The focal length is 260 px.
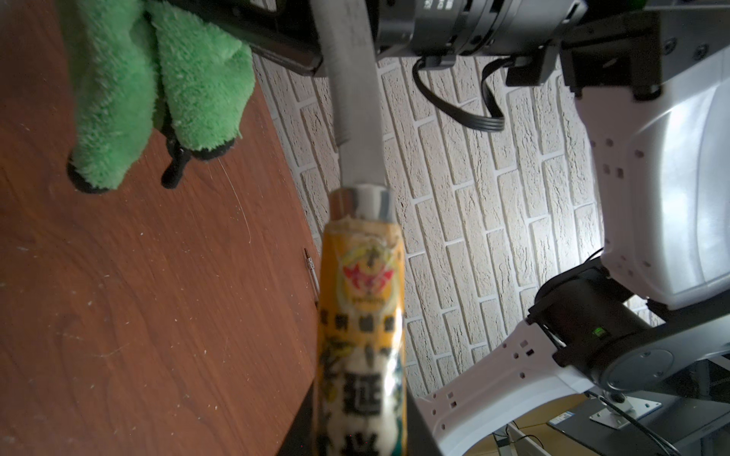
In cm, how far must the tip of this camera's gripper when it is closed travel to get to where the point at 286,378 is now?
25.8

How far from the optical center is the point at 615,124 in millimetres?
172

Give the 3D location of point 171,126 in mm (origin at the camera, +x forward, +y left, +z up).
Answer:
(122, 89, 48)

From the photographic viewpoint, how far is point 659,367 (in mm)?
231

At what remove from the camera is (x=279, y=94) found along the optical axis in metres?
0.542

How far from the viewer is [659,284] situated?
0.205 meters

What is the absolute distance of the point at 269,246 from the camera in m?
0.360

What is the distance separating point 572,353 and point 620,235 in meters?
0.116

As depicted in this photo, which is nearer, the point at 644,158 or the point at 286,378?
the point at 644,158

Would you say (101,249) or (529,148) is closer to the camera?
(101,249)

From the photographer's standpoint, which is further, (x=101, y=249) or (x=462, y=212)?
(x=462, y=212)

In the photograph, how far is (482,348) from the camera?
0.643 metres

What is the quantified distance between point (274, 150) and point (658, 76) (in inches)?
18.61

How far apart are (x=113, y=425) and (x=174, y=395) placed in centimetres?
3.8

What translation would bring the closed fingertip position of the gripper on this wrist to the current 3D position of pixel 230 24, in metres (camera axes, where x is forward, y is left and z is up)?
(0.010, 0.053, 0.131)

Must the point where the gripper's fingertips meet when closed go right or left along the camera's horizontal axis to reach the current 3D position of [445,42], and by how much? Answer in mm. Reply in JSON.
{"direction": "right", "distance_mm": 43}

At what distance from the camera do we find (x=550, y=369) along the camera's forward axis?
0.266 metres

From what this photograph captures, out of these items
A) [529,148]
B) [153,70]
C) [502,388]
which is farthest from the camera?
[529,148]

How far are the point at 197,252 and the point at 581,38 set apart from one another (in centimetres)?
30.8

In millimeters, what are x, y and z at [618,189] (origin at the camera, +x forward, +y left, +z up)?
(197, -199, 33)

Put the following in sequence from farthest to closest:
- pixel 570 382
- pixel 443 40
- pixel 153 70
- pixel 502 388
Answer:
pixel 502 388 → pixel 570 382 → pixel 443 40 → pixel 153 70

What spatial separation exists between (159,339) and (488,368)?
0.331m

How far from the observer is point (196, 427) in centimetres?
18.1

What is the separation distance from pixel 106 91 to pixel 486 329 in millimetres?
724

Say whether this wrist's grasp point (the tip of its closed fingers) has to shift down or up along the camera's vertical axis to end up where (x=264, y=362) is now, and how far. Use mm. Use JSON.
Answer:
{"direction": "down", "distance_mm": 78}

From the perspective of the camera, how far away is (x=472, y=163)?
548 millimetres

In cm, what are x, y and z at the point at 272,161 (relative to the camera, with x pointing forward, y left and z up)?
(45.5, 15.5, 12.3)
